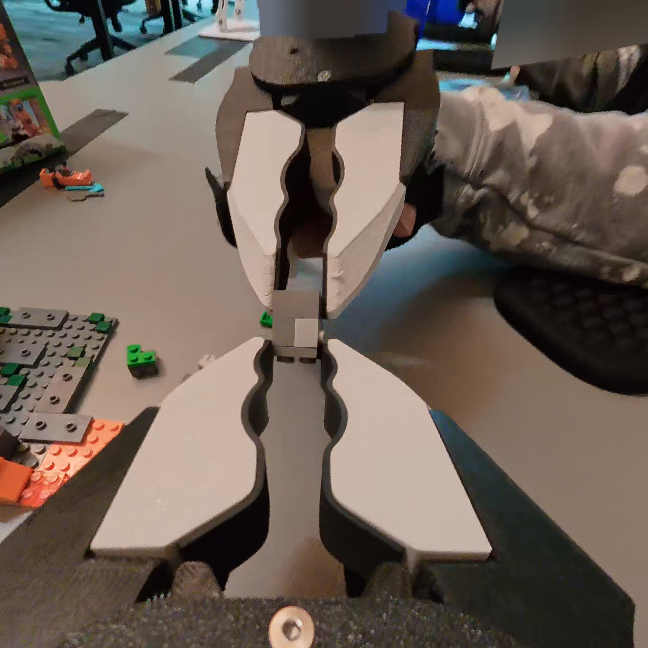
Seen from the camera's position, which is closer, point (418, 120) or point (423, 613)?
point (423, 613)

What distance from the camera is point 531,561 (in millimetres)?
60

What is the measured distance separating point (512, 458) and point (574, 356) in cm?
8.9

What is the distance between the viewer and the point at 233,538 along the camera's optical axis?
0.064 meters

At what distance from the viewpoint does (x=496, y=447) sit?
0.211 metres

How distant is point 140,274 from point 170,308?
4.9cm

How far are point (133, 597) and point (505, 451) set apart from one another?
208 millimetres

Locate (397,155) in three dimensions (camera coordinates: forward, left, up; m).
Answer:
(0.156, -0.027, 0.062)

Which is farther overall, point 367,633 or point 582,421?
point 582,421

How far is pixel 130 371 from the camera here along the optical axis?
21.6 cm

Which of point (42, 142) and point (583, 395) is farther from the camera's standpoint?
point (42, 142)

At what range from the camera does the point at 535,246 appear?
280mm

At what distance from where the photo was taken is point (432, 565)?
5.8 centimetres

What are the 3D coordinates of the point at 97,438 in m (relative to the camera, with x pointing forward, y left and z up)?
(0.186, 0.120, -0.061)

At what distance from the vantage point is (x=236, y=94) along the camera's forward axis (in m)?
0.182

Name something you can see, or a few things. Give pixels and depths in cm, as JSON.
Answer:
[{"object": "table", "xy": [579, 482], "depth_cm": 20.0}]

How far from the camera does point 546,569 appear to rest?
0.192 feet
